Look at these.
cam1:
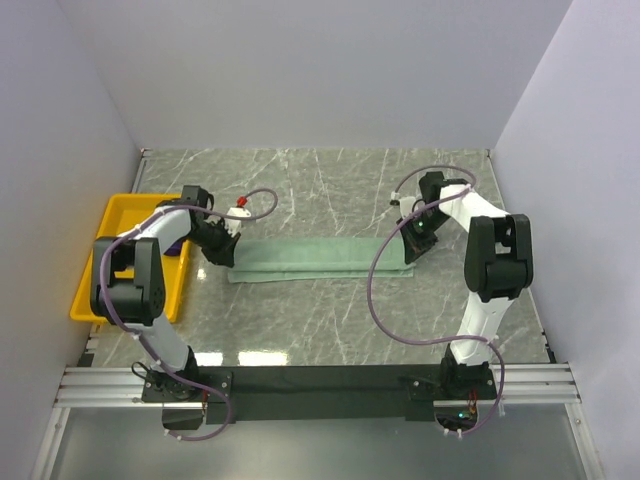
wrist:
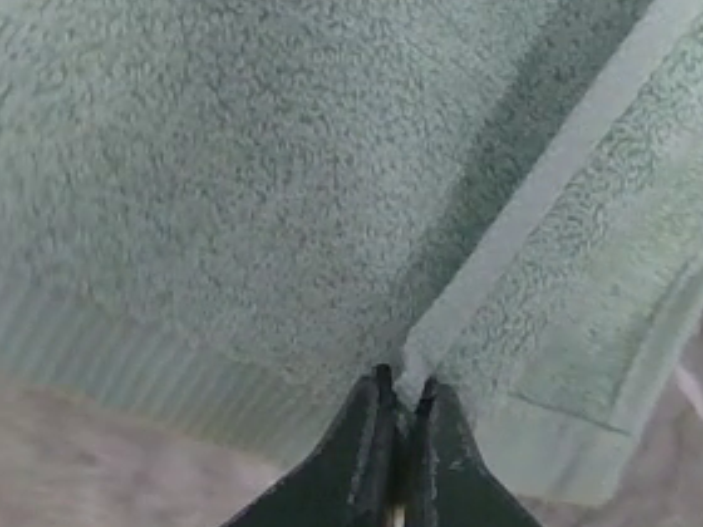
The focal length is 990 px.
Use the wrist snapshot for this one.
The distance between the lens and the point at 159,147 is 154mm.
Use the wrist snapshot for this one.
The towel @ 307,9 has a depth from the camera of 149mm.
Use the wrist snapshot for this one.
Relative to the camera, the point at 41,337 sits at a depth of 162mm.
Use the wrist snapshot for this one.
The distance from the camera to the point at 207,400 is 169mm.
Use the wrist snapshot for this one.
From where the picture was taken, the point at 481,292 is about 166mm away.
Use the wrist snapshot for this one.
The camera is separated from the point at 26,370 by 164mm.
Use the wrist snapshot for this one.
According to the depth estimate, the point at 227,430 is 172mm from the camera.
